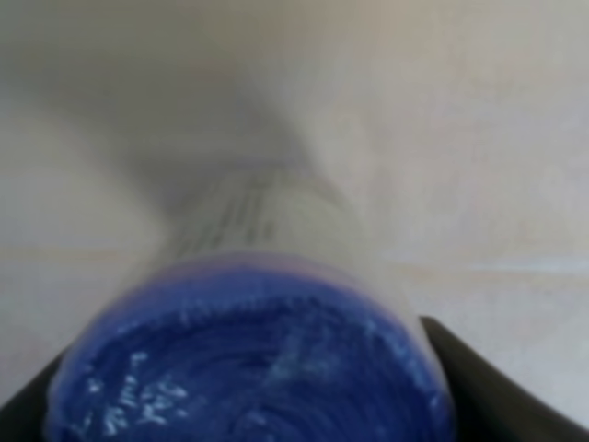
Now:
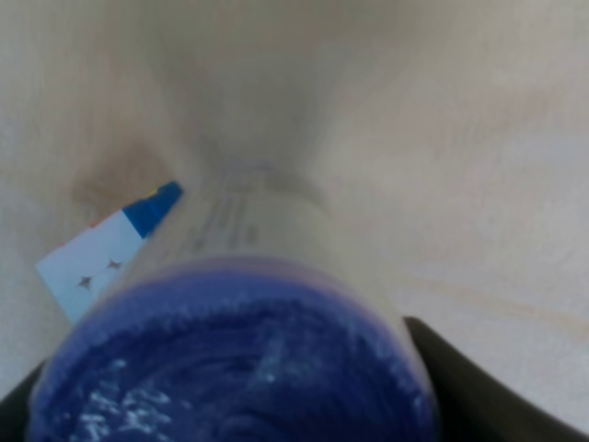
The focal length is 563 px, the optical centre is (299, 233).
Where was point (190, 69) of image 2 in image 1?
out of view
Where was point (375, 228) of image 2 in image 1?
[133, 202]
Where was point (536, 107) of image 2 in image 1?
[261, 32]
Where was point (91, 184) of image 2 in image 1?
out of view
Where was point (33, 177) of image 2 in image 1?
out of view
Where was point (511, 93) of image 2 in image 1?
[232, 21]
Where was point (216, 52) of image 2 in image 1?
out of view
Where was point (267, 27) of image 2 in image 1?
out of view
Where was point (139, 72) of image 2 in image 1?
out of view
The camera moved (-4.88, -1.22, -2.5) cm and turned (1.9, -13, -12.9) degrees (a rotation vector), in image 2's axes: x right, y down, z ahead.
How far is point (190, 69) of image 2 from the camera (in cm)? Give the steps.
In image 1: out of view, so can't triangulate
Depth by eye ≈ 28.9 cm
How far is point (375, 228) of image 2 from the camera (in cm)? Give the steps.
In image 1: (133, 202)
Lens distortion: small
Corrected for the turn = (133, 202) rotated by (-1.9, 13, 12.9) degrees = (273, 201)
Parallax in x = 273 - 375 = -102 px
Pixels from centre = 273 - 299 = -26 px
Depth = (focal length · move right - pixels from centre · move ahead) / parallax = (563 · (-4.88) - (-26) · (-2.5)) / (-102) = (-2747.44 - 65) / (-102) = -2812.44 / (-102) = 27.6 cm
